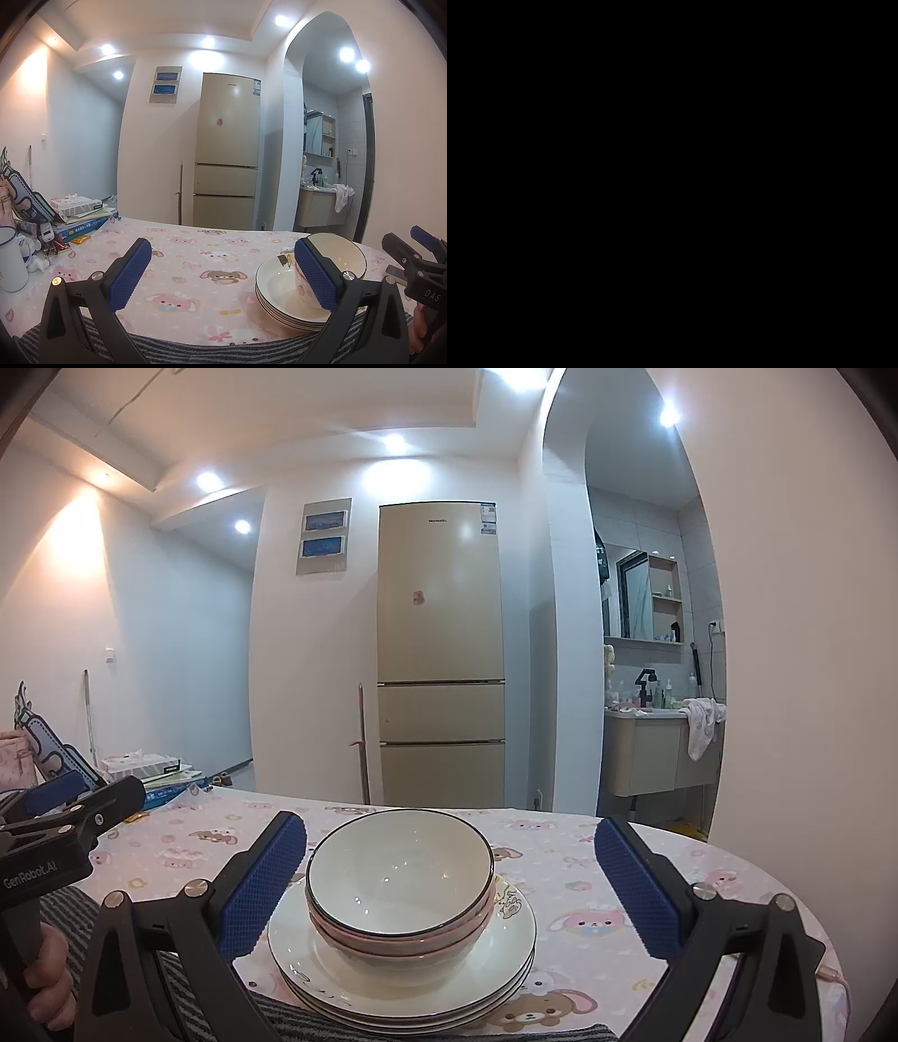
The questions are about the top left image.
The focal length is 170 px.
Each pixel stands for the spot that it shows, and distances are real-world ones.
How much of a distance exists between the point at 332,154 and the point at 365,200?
2.609 ft

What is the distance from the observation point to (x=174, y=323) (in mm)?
184

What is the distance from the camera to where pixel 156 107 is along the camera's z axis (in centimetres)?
166.8

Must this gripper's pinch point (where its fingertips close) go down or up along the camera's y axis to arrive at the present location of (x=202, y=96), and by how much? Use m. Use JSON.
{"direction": "up", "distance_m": 0.802}

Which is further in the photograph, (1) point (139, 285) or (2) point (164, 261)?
(2) point (164, 261)

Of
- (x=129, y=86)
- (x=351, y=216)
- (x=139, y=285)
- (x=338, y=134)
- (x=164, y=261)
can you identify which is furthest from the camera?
(x=338, y=134)

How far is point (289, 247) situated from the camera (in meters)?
0.477

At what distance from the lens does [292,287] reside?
0.278 meters

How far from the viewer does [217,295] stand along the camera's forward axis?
264 mm

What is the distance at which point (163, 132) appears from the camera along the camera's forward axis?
1.718 meters

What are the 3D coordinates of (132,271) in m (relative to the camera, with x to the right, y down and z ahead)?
(-0.051, 0.046, 0.078)

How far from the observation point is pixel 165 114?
5.562ft

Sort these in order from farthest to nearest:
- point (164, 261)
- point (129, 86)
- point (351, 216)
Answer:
point (351, 216) → point (129, 86) → point (164, 261)

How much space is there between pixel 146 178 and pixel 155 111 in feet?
2.488

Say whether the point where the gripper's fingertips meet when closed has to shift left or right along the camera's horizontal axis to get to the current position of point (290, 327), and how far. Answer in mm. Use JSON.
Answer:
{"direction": "right", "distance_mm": 89}

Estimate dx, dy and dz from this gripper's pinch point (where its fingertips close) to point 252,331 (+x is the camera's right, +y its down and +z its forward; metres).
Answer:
(0.041, 0.169, 0.049)

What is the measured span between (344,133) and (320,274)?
2653mm

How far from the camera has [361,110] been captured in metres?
1.556

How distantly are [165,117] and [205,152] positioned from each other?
0.799m

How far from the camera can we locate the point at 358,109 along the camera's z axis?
1.602 meters

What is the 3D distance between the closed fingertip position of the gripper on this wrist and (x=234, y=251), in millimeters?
351

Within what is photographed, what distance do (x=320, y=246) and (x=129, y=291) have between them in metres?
0.274

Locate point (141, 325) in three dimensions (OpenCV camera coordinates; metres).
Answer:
(-0.113, 0.190, 0.163)

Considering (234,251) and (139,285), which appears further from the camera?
(234,251)

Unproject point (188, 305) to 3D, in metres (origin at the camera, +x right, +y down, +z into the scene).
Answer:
(-0.057, 0.191, 0.232)

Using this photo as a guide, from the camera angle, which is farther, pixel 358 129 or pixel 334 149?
pixel 334 149

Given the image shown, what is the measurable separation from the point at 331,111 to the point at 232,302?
2.705 meters
